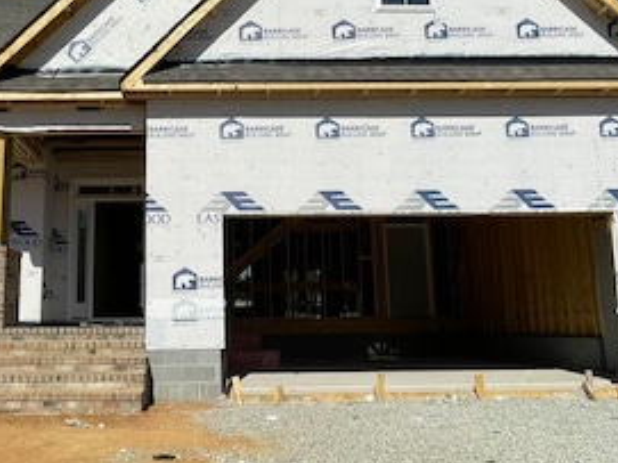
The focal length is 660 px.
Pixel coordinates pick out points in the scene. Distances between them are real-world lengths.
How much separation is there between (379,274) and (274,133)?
693 centimetres

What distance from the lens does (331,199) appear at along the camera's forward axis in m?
10.2

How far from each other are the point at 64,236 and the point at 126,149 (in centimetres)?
216

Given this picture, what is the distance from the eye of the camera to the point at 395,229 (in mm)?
16363

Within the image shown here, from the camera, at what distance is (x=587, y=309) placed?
12301mm

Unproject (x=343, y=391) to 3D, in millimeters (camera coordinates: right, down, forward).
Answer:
(433, 2301, 9765)

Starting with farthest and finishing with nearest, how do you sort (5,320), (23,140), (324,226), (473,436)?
(324,226) > (23,140) > (5,320) > (473,436)

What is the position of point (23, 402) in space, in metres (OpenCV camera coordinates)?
(-3.73, 2.23, 8.18)

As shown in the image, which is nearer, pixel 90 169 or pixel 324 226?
pixel 90 169

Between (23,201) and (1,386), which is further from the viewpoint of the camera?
(23,201)

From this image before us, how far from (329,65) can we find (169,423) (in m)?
6.13

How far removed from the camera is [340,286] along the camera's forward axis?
53.0ft

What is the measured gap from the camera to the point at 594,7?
1179cm

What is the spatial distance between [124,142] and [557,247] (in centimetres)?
845

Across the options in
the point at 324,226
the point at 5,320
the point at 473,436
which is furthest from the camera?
the point at 324,226

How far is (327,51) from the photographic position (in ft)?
36.1

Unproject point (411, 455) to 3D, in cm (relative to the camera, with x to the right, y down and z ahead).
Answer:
(94, 215, 662)

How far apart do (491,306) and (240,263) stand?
5.64 m

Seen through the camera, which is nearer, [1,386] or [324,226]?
[1,386]

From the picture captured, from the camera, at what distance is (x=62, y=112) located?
1040cm

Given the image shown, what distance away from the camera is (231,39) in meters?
10.8

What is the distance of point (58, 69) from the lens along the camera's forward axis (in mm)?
11059

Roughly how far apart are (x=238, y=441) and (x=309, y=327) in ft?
28.1
